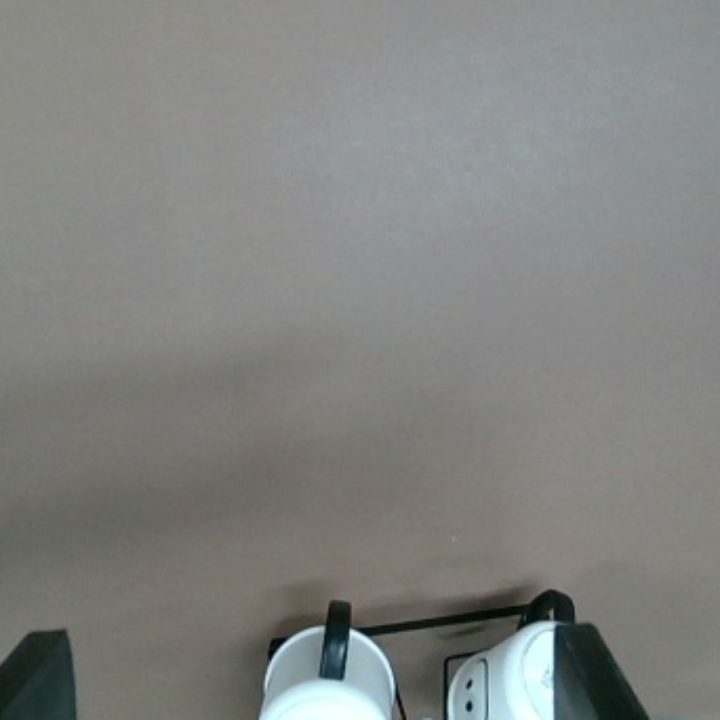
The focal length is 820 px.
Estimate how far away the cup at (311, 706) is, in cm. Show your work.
True span ≈ 8.1 cm
Edge pixels: (265, 705), (391, 709)
Apparent span = √((391 - 265)² + (709 - 705)²) = 126 px
Depth = focal length · true span / apparent span = 820 · 8.1 / 126 = 52.7 cm
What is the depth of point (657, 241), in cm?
61.2
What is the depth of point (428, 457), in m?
0.634
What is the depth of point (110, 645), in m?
0.653
